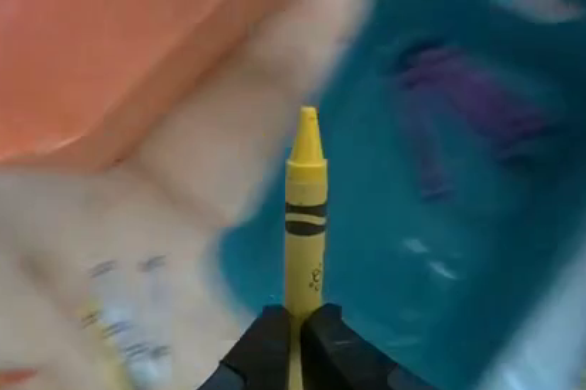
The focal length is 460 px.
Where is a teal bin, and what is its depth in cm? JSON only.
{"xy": [440, 264], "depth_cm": 27.5}
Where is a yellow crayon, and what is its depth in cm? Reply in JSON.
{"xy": [305, 179], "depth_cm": 9.2}
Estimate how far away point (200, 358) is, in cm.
31.1
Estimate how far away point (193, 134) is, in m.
0.312
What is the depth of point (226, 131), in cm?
30.7
